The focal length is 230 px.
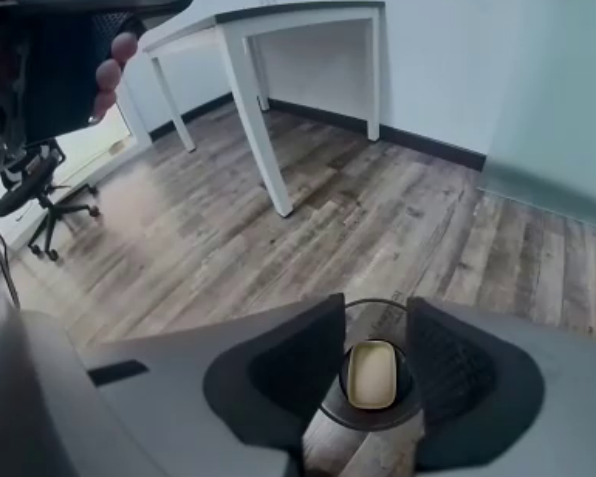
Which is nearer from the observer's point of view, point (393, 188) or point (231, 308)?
point (231, 308)

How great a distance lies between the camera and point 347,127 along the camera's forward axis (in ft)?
4.92

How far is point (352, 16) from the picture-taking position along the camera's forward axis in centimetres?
69.3

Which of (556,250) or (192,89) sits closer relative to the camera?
(556,250)

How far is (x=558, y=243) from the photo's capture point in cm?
61.8

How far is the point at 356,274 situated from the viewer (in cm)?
85.4

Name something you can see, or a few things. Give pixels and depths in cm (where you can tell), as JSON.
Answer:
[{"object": "container", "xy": [369, 375]}, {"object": "bin", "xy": [376, 307], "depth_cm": 74.9}]

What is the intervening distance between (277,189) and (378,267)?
526mm

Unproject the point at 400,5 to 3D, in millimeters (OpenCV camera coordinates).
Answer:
(403, -1071, 677)

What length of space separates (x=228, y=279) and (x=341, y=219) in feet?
1.73

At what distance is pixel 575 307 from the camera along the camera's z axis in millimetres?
481

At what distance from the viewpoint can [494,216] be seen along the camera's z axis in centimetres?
80.5

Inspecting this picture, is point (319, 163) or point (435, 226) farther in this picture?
point (319, 163)

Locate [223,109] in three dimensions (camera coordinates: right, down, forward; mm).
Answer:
(-848, -1293, 2287)

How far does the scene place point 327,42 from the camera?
112.1 cm

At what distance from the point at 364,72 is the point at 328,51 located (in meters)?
0.29

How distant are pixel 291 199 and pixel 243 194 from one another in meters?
0.29

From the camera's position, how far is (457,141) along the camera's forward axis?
97.1cm
